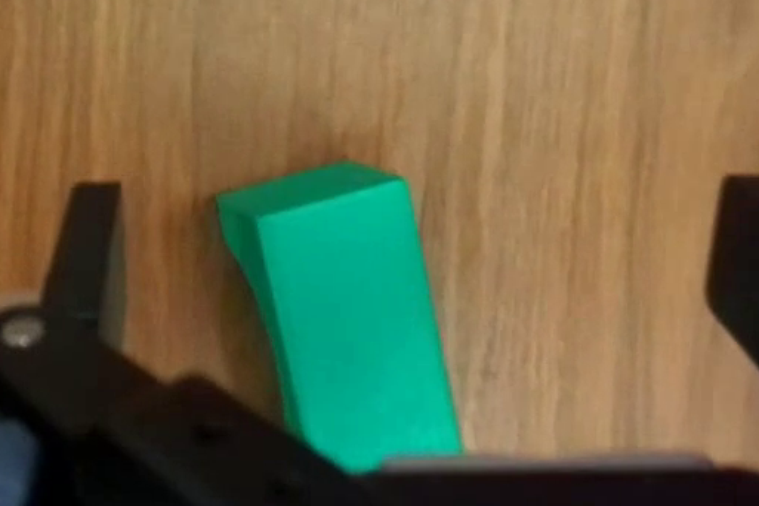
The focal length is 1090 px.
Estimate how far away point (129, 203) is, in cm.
22.0
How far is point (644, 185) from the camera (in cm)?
24.9
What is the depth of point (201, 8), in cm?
22.3
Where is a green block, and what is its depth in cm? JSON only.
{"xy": [354, 315], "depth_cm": 20.5}
